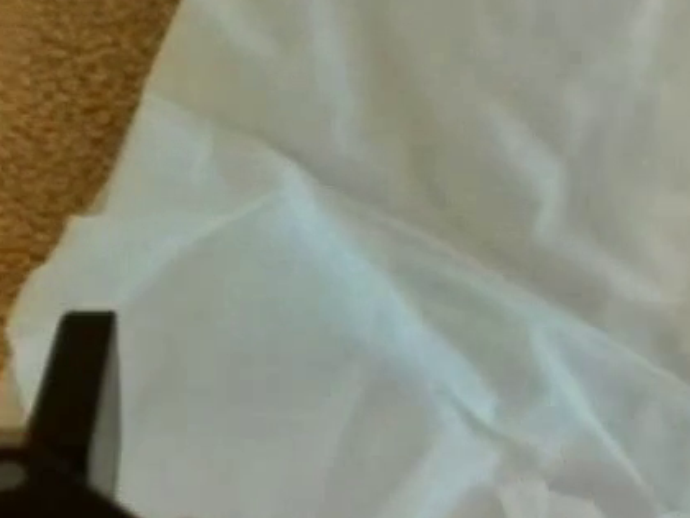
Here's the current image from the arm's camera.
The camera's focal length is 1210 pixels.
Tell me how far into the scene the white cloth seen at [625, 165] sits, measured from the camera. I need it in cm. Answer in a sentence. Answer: The distance between the camera and the white cloth seen at [625, 165] comes out to 19.7 cm.
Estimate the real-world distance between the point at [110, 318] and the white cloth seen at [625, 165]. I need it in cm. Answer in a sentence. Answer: The point at [110, 318] and the white cloth seen at [625, 165] sit about 9.0 cm from each other.
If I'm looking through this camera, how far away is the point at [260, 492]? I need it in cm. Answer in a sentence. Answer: The camera is separated from the point at [260, 492] by 21.3 cm.
